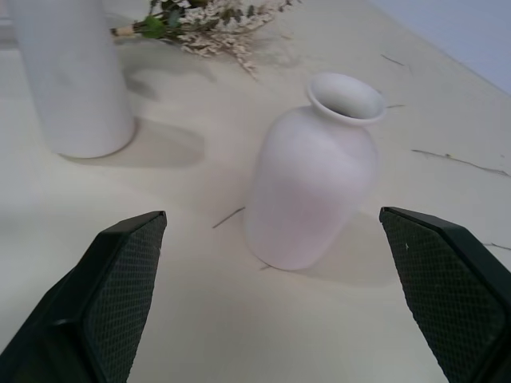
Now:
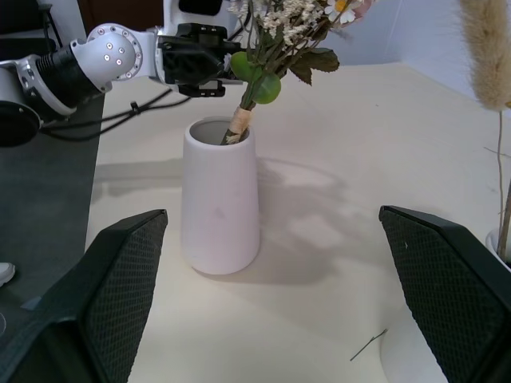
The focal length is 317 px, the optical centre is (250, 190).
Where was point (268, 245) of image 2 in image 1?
[149, 134]
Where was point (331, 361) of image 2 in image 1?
[200, 231]
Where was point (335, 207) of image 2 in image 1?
[226, 102]
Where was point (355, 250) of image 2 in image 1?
[240, 140]
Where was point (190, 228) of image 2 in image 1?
[43, 102]
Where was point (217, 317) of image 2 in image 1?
[87, 200]
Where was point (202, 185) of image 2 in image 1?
[42, 43]
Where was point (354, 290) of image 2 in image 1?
[232, 174]
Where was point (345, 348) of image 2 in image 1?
[215, 221]
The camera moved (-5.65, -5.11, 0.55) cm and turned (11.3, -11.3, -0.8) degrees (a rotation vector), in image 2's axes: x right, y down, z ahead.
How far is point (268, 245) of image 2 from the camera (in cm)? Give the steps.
In image 1: (149, 134)
Lens distortion: small
With the camera's turn undone = (149, 134) rotated by (-11.3, 11.3, 0.8) degrees = (216, 197)
Shift in x = 216 - 268 = -52 px
Pixels from centre = 216 - 250 = -34 px
Depth = (focal length * move right - pixels from centre * move ahead) / shift = (317 * (-5.65) - (-34) * 0.55) / (-52) = (-1791.05 - (-18.7)) / (-52) = -1772.35 / (-52) = 34.1 cm
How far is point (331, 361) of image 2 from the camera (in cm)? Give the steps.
In image 1: (200, 231)
Lens distortion: small
With the camera's turn undone = (200, 231) rotated by (-11.3, 11.3, 0.8) degrees = (261, 296)
Shift in x = 261 - 331 = -70 px
Pixels from centre = 261 - 250 = 11 px
Depth = (focal length * move right - pixels from centre * move ahead) / shift = (317 * (-5.65) - 11 * 0.55) / (-70) = (-1791.05 - 6.05) / (-70) = -1797.1 / (-70) = 25.7 cm
